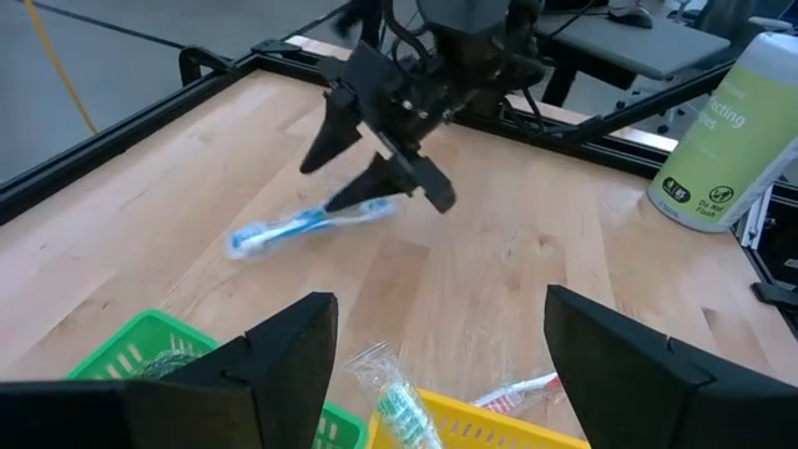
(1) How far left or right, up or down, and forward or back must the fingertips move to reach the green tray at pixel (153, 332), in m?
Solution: Left by 0.156 metres, down by 0.082 metres, forward by 0.103 metres.
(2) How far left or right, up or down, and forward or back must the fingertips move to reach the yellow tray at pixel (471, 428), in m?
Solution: Right by 0.030 metres, down by 0.132 metres, forward by 0.082 metres.
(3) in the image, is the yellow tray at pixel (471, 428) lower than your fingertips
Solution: Yes.
